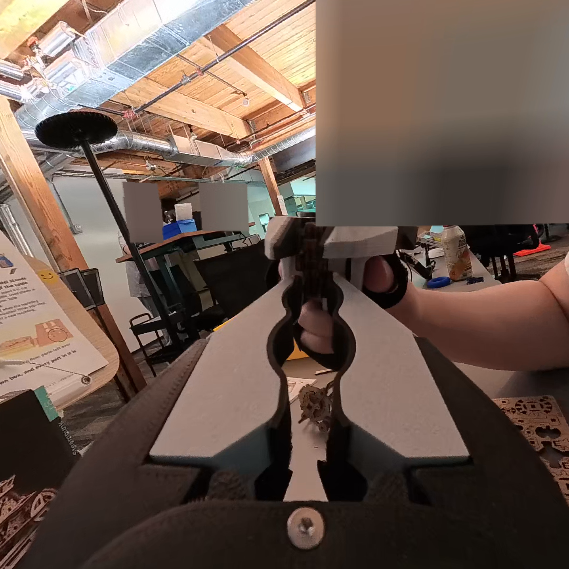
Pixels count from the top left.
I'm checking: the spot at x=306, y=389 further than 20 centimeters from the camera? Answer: yes
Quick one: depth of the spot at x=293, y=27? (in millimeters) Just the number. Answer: 4374
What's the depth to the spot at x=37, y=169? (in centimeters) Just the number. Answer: 293.8
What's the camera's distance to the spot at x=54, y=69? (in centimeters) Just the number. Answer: 268.7
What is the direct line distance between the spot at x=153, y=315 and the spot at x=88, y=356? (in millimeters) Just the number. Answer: 2896
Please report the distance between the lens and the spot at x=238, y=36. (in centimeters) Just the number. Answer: 423.7
